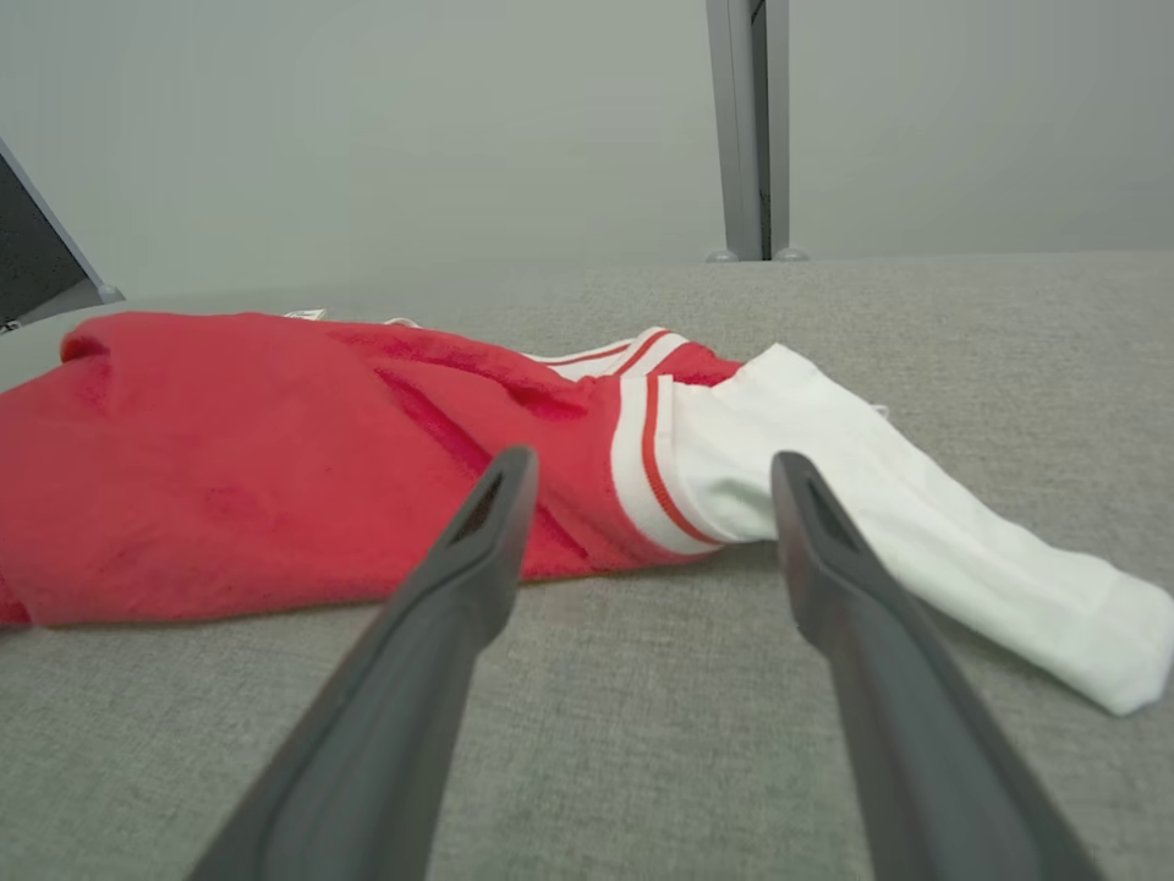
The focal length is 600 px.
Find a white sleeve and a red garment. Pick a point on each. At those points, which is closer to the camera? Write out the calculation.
White sleeve: at (1073, 613), depth ≈ 12.6 cm
Red garment: at (225, 472), depth ≈ 18.8 cm
Depths: 12.6 < 18.8
Answer: white sleeve
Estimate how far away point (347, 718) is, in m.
0.061
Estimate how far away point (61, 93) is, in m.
0.671
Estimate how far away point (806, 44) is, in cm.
49.6
